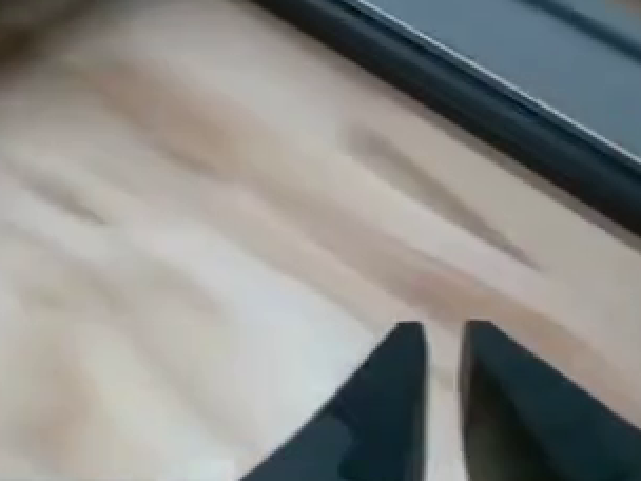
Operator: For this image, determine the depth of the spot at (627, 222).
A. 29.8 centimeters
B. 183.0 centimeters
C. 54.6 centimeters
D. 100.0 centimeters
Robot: A.
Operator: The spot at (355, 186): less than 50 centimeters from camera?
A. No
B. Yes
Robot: B.
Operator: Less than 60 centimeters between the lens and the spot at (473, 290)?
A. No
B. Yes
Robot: B.
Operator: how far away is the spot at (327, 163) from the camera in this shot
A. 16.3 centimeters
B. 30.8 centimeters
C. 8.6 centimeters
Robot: B.
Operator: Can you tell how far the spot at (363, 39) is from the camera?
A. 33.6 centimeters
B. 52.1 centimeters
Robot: A.
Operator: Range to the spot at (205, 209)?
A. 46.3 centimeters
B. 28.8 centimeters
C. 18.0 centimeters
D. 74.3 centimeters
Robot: B.
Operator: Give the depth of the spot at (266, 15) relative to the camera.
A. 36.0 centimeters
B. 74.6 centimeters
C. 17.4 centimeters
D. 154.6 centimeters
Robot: A.
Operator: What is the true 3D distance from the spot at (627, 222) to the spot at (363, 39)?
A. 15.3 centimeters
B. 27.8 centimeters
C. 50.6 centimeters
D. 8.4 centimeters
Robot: A.
